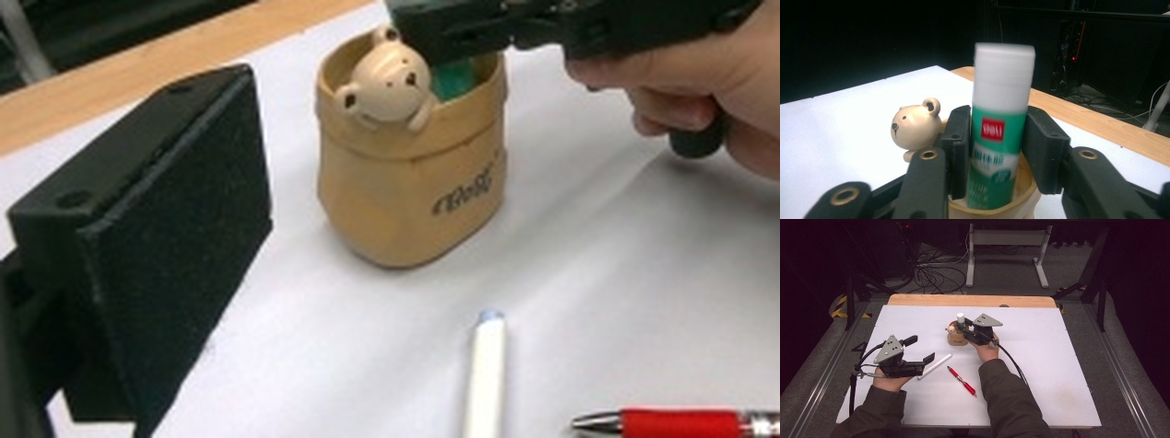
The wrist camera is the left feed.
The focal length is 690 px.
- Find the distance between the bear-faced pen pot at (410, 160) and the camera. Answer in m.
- ~0.259 m
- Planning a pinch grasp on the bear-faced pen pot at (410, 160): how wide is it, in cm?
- ~7.4 cm
